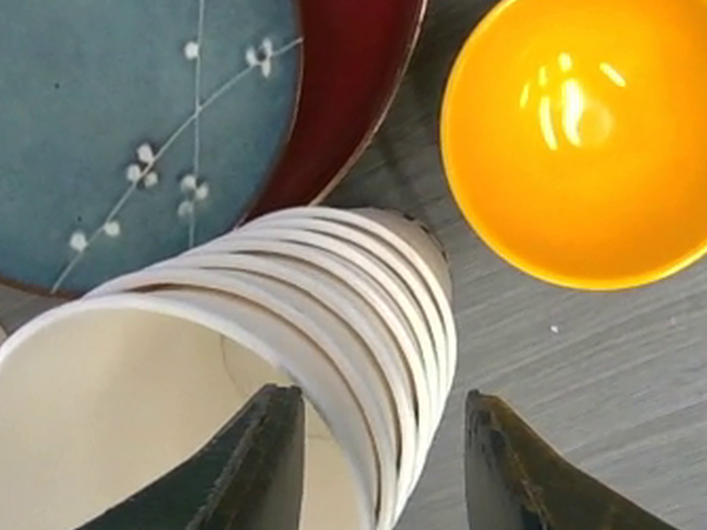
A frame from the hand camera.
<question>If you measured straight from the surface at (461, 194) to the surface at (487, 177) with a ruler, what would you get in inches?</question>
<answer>Around 0.6 in</answer>
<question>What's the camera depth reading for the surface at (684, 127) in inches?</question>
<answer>Around 11.8 in</answer>
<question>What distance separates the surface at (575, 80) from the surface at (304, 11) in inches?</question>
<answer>Around 4.5 in</answer>
